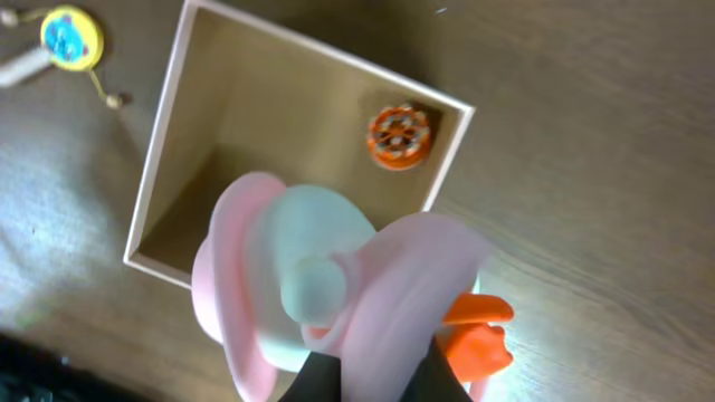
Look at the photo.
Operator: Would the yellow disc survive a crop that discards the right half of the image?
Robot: Yes.
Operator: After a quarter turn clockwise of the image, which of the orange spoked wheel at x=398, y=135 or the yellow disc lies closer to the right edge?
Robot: The yellow disc.
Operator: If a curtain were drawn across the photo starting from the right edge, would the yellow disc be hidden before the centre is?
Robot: No.
